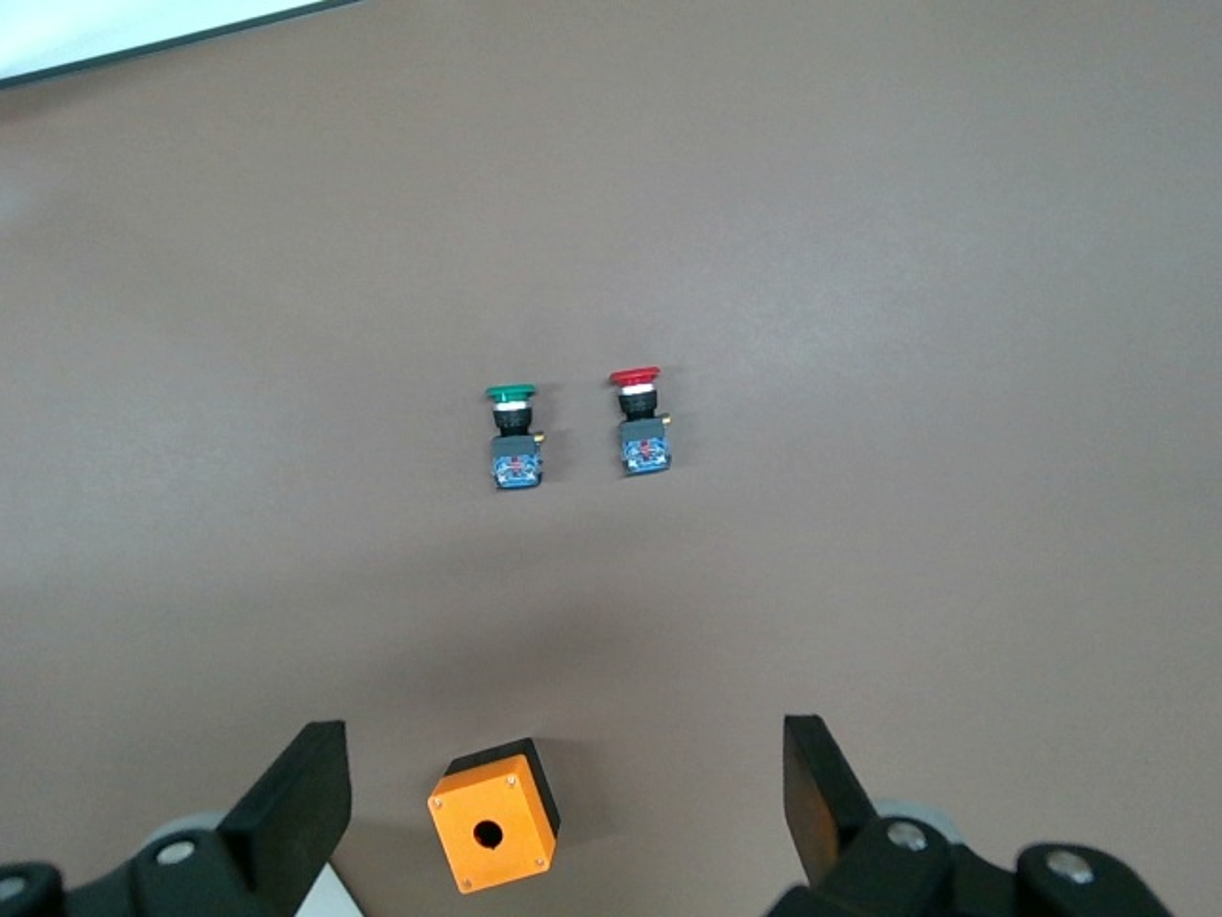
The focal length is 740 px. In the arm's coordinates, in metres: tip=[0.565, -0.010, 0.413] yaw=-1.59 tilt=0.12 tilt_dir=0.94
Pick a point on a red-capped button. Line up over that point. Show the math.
Red-capped button: at (636, 426)
Going straight down, the gripper lands at: (650, 512)
Offset right in the picture ≈ -0.007 m
Offset up in the picture ≈ 0.068 m
Picture right, in the arm's axes = (cos(yaw), sin(yaw)) = (cos(-1.59), sin(-1.59)) = (-0.019, -1.000)
Picture up, in the arm's axes = (-sin(yaw), cos(yaw)) = (1.000, -0.019)
Move = offset right * picture right + offset up * picture up = -0.007 * (-0.019, -1.000) + 0.068 * (1.000, -0.019) = (0.068, 0.006) m
New position = tip + move = (0.565, -0.010) + (0.068, 0.006) = (0.633, -0.004) m
Distance to move = sqrt(0.068^2 + 0.006^2) = 0.068 m
Lined up before the move (within 0.02 m)? 0.068 >= 0.02, so no
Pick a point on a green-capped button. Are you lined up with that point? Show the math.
Green-capped button: at (512, 438)
Going straight down, the gripper lands at: (650, 512)
Offset right in the picture ≈ -0.101 m
Offset up in the picture ≈ 0.060 m
Picture right, in the arm's axes = (cos(yaw), sin(yaw)) = (cos(-1.59), sin(-1.59)) = (-0.019, -1.000)
Picture up, in the arm's axes = (-sin(yaw), cos(yaw)) = (1.000, -0.019)
Move = offset right * picture right + offset up * picture up = -0.101 * (-0.019, -1.000) + 0.060 * (1.000, -0.019) = (0.062, 0.100) m
New position = tip + move = (0.565, -0.010) + (0.062, 0.100) = (0.627, 0.090) m
Distance to move = sqrt(0.062^2 + 0.100^2) = 0.118 m
Lined up (within 0.02 m)? 0.118 >= 0.02, so no
